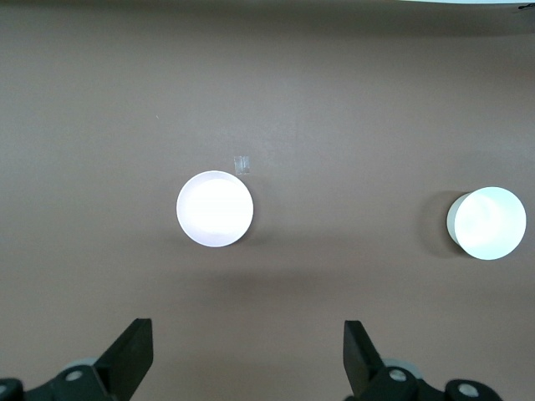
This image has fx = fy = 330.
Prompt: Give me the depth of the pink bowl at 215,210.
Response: 54.8 centimeters

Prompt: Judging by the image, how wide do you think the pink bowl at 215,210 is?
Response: 12.2 centimeters

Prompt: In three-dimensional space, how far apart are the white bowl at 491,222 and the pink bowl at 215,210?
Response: 47.3 centimeters

